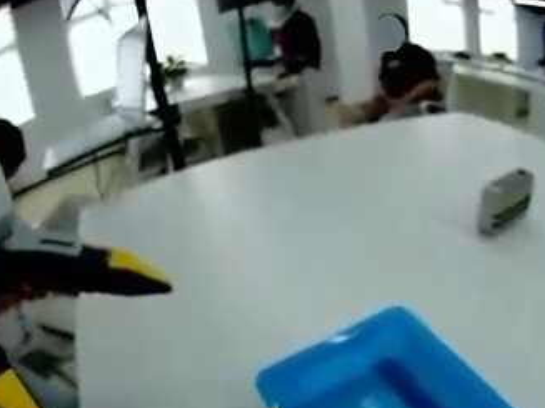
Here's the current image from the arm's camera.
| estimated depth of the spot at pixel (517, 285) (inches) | 12 |
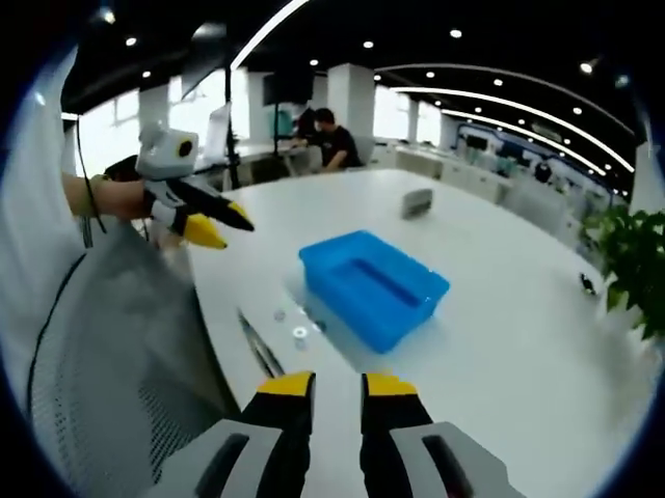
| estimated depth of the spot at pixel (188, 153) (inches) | 8 |
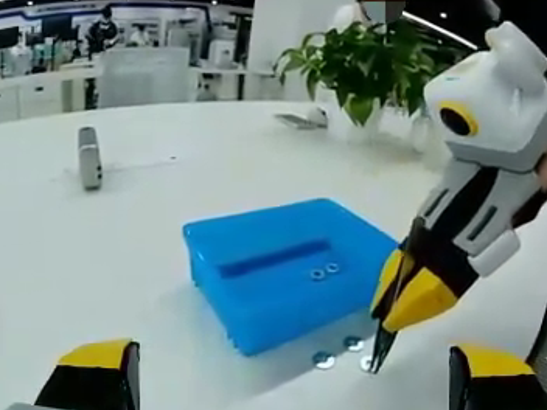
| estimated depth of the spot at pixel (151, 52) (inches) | 57 |
